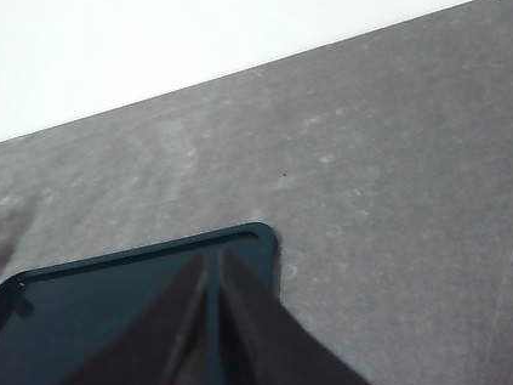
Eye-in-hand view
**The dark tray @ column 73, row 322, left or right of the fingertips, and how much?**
Looks like 10.8 cm to the left.

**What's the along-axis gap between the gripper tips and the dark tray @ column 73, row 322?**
24.6 cm ahead.

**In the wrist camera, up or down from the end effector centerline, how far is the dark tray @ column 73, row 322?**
Moving 22.0 cm down aligns it.

